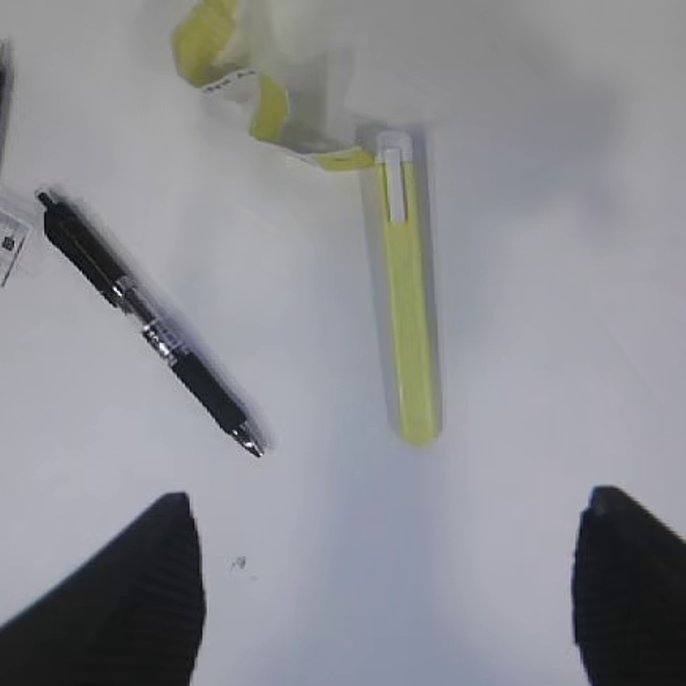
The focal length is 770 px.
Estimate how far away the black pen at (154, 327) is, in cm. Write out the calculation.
Real span ≈ 14.2 cm
Endpoints: (39, 200), (259, 442)
Span in pixels = √((259 - 39)² + (442 - 200)²) = 327 px
Distance = focal length · real span / span in pixels = 770 · 14.2 / 327 = 33.4 cm
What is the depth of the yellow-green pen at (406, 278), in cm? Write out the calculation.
Real span ≈ 12.8 cm
Endpoints: (393, 131), (422, 444)
Span in pixels = √((422 - 393)² + (444 - 131)²) = 314 px
Distance = focal length · real span / span in pixels = 770 · 12.8 / 314 = 31.4 cm
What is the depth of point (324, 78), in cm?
32.0
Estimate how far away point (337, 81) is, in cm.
32.0
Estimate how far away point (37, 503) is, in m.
0.361
